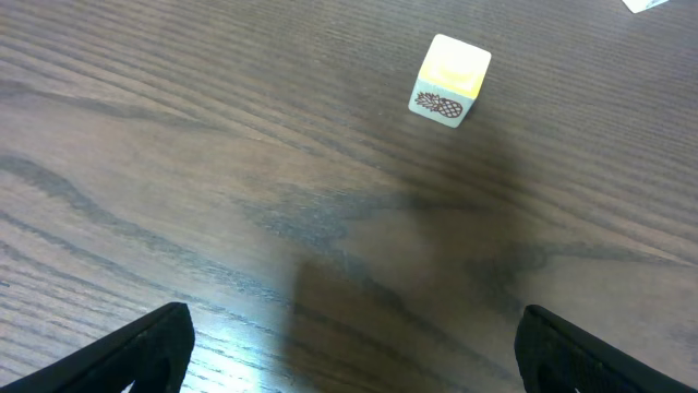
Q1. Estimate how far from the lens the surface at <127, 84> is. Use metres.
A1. 0.198 m.

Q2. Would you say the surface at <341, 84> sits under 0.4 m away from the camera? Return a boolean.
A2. True

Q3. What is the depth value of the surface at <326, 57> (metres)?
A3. 0.206 m.

